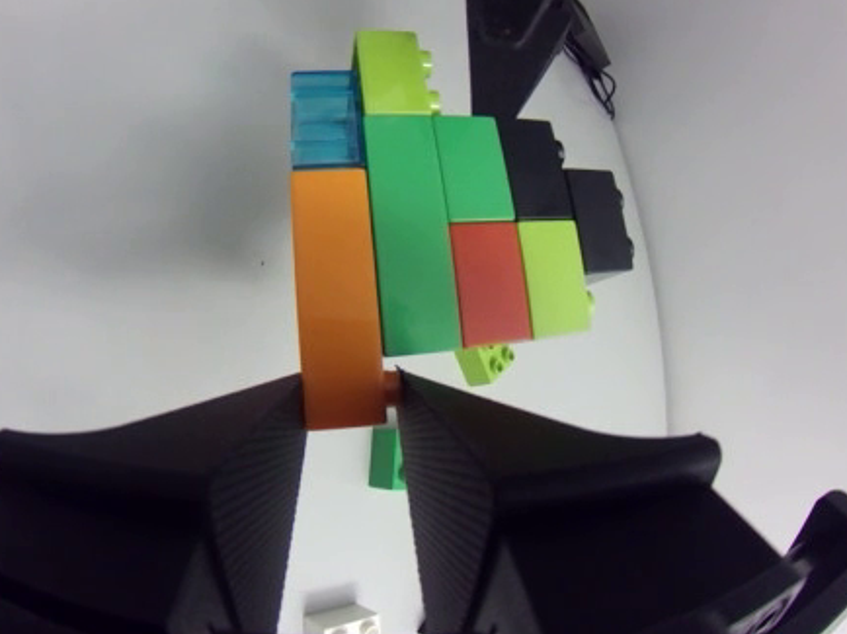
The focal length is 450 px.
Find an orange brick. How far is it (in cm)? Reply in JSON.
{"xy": [334, 270], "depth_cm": 10.4}
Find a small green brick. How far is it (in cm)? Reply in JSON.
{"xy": [561, 299], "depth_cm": 10.7}
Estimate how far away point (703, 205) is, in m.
0.574
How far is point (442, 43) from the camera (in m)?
0.396
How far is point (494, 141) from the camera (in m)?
0.115
